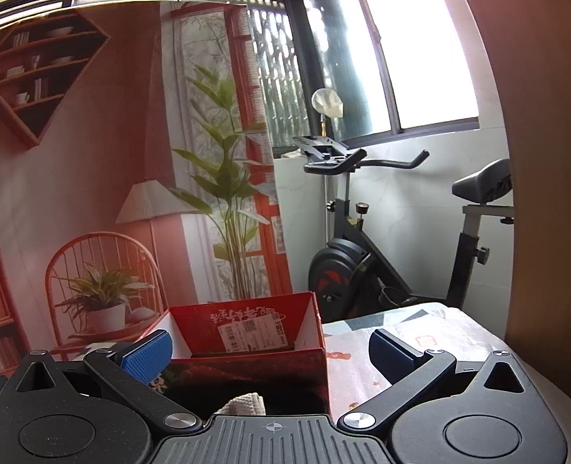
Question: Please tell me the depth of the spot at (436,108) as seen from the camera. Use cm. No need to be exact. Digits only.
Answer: 129

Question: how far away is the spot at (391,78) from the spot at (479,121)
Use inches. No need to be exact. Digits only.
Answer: 27

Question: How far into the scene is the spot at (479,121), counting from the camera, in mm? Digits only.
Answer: 967

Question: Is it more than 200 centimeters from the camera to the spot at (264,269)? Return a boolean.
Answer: False

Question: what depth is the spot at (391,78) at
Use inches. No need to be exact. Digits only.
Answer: 58

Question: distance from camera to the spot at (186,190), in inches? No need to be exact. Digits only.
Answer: 41

